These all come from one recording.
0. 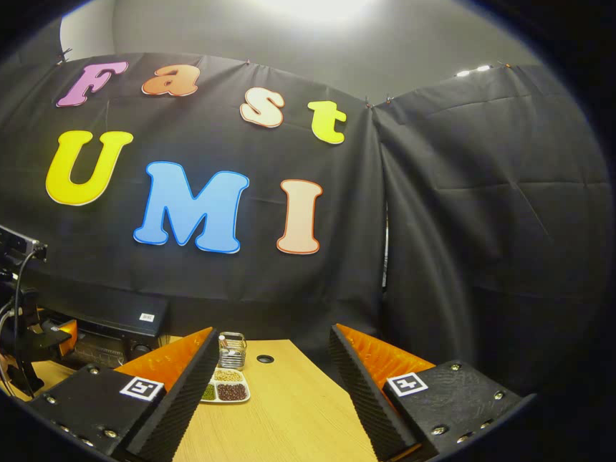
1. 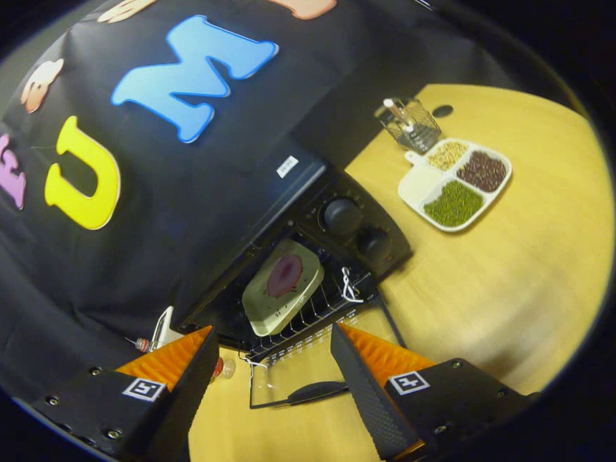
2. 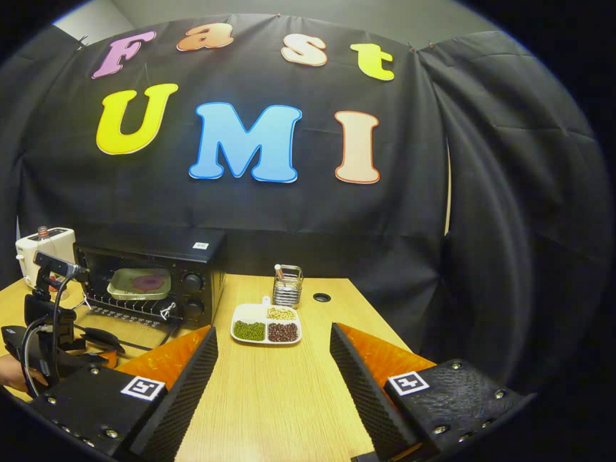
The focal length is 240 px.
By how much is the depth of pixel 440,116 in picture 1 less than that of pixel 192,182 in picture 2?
26.6 cm
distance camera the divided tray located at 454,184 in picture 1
Around 27.2 cm
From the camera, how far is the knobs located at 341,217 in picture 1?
Around 21.3 cm
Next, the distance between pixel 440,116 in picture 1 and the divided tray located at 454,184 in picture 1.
Around 25.1 cm
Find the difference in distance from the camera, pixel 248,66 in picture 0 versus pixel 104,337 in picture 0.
Around 58.3 cm
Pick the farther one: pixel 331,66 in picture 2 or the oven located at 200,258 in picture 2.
Pixel 331,66 in picture 2
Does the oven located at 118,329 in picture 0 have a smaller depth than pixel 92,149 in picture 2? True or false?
True
